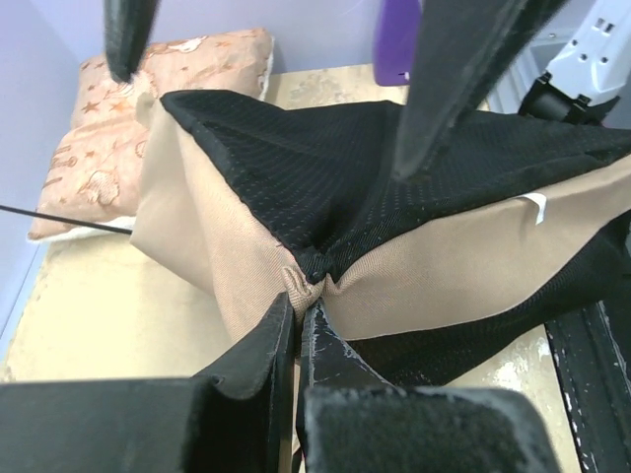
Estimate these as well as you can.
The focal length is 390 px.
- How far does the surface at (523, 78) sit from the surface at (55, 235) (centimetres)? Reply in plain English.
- The distance of the surface at (55, 235) from the surface at (523, 78) is about 75.7 centimetres.
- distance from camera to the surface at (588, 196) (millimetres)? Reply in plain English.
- From the lens, the surface at (588, 196) is about 248 millimetres away.
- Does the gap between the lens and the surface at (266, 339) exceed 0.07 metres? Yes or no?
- yes
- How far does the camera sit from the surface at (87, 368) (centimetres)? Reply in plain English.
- In this image, the depth of the surface at (87, 368) is roughly 49.6 centimetres.
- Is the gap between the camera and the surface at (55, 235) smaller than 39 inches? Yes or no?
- yes
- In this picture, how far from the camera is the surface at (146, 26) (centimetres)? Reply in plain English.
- Seen from the camera, the surface at (146, 26) lies at a depth of 8.6 centimetres.
